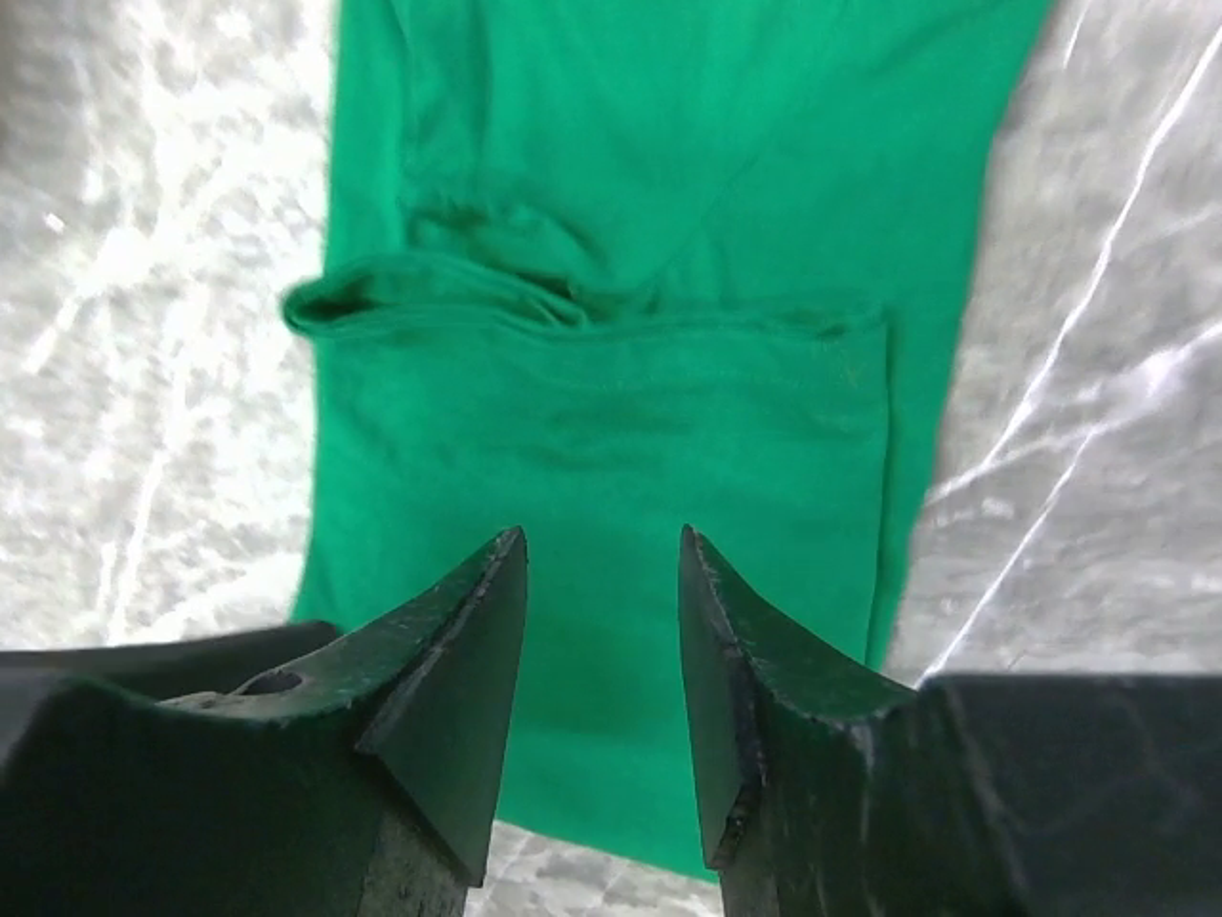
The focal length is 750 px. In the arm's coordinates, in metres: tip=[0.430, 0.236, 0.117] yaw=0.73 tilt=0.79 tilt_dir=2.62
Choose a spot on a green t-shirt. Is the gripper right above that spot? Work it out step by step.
Green t-shirt: pixel (648, 325)
Spot straight below the gripper: (703, 473)
Offset right in the image ≈ -0.017 m
Offset up in the image ≈ 0.046 m
Image right, in the arm's axes = (cos(yaw), sin(yaw)) = (cos(0.73), sin(0.73)) = (0.745, 0.667)
Image up, in the arm's axes = (-sin(yaw), cos(yaw)) = (-0.667, 0.745)
Move = offset right × image right + offset up × image up = -0.017 × (0.745, 0.667) + 0.046 × (-0.667, 0.745) = (-0.043, 0.023) m
Goal = tip + move = (0.430, 0.236) + (-0.043, 0.023) = (0.387, 0.259) m
Length of the move = √((-0.043)² + 0.023²) = 0.049 m
Lined up (within 0.02 m)? 0.049 ≥ 0.02, so no
